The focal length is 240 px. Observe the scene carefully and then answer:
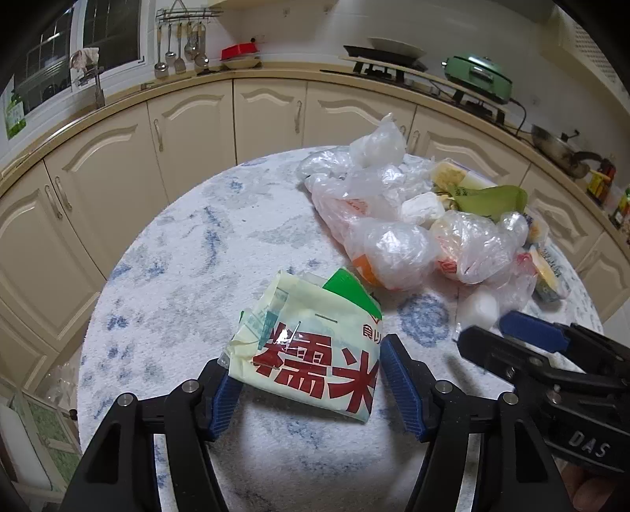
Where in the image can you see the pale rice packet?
(311, 355)

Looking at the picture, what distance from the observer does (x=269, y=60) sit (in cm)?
111.3

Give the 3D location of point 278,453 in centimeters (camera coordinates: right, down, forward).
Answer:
(-1.9, 9.4, 9.9)

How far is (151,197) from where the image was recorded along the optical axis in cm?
68.5

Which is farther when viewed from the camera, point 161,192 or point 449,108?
point 161,192

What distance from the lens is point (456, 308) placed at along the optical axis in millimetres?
153

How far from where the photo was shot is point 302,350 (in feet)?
0.34

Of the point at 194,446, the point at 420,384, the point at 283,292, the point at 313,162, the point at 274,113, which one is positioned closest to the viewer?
the point at 194,446

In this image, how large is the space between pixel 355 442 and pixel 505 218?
7.63 inches

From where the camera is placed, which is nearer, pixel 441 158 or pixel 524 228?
pixel 524 228

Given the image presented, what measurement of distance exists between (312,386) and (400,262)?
7.5 cm

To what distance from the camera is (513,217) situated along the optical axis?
150 mm

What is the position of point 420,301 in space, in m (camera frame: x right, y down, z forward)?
(0.070, 0.022, 0.156)

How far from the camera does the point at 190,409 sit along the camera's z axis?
6.6cm

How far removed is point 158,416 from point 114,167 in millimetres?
797

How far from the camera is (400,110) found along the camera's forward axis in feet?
2.08

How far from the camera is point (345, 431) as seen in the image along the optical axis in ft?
0.36

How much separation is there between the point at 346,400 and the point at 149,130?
842mm
